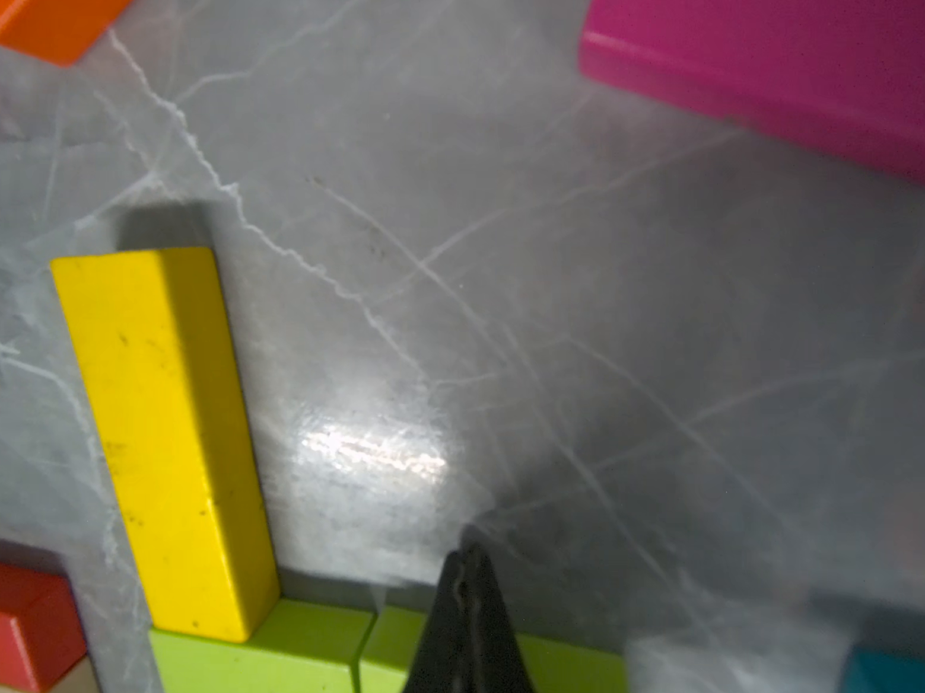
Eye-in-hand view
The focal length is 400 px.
In the left-right direction, the blue block at pixel x=886, y=683 is displaced from the claw by 8 centimetres right.
To center on the yellow block at pixel x=143, y=305, the arm must translate left.
The vertical component of the yellow block at pixel x=143, y=305's offset from the gripper axis, in the wrist image, is 6 centimetres up.
The estimated depth of the yellow block at pixel x=143, y=305 from the camera is 8 centimetres.
